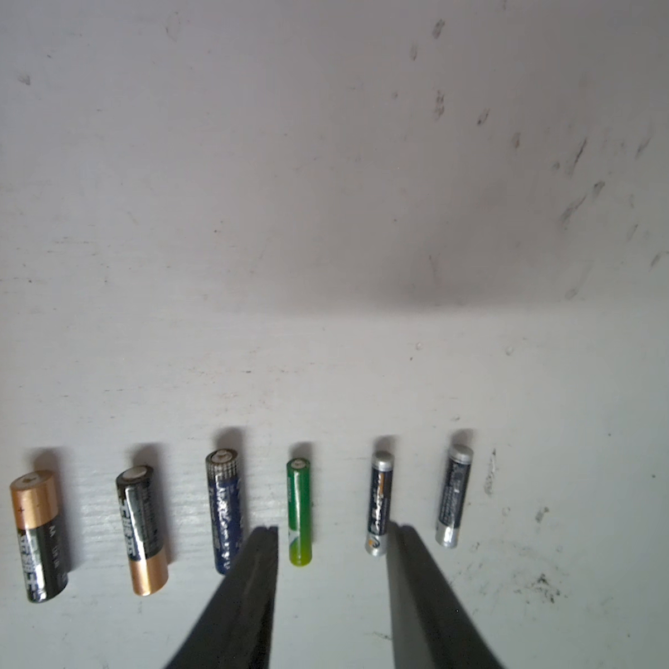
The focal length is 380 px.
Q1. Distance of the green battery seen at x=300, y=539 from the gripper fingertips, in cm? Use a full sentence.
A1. Distance from the claw tips to the green battery seen at x=300, y=539 is estimated at 7.3 cm.

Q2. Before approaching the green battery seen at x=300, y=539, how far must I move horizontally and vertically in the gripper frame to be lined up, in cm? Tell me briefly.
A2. The gripper should go 1.2 cm left and 5.8 cm down.

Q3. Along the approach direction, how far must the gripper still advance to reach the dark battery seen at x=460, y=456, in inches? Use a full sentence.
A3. For the fingertips to be even with the dark battery seen at x=460, y=456, the arm must advance 2.3 in.

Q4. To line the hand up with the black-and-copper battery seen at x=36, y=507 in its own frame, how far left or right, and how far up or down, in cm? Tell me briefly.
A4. Shift 11.5 cm left and 3.5 cm down.

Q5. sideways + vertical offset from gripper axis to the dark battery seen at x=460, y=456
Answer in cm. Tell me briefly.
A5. Shift 5.6 cm right and 2.8 cm down.

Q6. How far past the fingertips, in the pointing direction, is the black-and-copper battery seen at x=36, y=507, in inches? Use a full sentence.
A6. The along-axis distance from the fingertips to the black-and-copper battery seen at x=36, y=507 works out to 1.5 in.

